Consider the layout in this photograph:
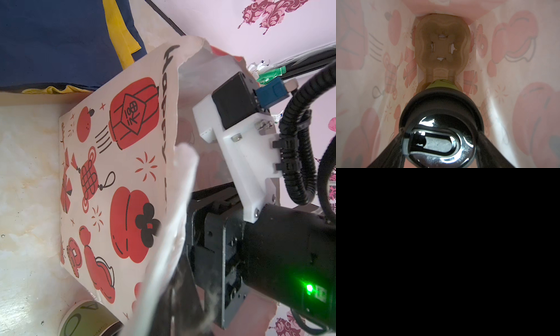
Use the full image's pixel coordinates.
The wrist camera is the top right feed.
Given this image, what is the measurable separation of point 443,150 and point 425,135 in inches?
0.79

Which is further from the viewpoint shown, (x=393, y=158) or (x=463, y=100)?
(x=463, y=100)

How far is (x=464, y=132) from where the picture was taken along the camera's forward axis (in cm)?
8.3

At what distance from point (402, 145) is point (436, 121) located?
0.112 feet

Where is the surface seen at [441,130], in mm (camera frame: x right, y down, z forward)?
(-6, 37, 81)

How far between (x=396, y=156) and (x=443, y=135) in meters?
0.038

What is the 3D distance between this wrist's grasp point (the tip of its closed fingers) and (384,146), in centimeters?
8.9

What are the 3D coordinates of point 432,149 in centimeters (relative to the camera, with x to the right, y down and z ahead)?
(-1.4, 5.3, 8.3)

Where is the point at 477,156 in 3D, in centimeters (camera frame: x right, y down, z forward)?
(2.6, 6.1, 9.0)

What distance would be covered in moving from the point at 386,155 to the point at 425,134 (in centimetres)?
2.9

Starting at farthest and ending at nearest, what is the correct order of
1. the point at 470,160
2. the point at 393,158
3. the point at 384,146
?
1. the point at 384,146
2. the point at 470,160
3. the point at 393,158

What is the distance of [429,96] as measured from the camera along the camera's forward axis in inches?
3.54

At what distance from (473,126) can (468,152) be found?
0.077ft

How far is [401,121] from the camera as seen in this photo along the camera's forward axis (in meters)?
0.090

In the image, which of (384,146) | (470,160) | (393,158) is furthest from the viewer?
(384,146)

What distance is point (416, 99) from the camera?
0.293ft

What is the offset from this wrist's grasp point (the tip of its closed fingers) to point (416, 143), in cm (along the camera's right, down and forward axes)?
(-1.8, 0.2, -1.5)

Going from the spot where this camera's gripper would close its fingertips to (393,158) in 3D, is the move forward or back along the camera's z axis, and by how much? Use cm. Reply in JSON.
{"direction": "back", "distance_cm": 3.1}

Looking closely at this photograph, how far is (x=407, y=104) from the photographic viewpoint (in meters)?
0.090

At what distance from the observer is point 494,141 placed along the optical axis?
0.137 m

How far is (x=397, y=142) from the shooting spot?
2.90 inches

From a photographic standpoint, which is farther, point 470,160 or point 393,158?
point 470,160

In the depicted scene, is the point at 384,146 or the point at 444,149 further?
the point at 384,146

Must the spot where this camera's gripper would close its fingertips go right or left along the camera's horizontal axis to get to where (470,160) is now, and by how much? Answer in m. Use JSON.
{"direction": "right", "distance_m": 0.029}

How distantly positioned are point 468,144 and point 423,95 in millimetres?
57

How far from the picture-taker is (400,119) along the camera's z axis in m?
0.090

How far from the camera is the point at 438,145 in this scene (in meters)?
0.083
